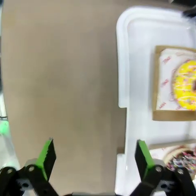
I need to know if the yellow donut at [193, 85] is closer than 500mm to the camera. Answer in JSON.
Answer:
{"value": true}
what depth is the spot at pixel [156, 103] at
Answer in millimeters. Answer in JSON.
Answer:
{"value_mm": 272}
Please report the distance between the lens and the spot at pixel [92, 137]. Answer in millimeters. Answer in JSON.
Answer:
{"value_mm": 306}
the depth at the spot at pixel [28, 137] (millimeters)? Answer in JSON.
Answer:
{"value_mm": 317}
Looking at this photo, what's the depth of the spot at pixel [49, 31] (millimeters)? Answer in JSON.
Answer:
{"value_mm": 264}
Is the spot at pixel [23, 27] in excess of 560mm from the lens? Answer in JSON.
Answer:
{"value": false}
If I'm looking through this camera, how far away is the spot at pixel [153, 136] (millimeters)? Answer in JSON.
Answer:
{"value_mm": 289}
